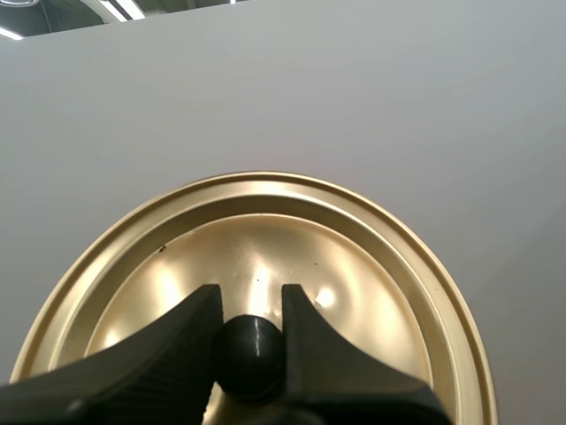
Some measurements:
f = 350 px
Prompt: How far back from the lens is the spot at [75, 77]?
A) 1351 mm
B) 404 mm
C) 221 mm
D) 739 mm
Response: B) 404 mm

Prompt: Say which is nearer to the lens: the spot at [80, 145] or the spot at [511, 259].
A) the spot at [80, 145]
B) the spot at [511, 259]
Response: A) the spot at [80, 145]

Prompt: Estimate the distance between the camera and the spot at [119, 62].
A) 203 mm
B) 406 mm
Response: B) 406 mm

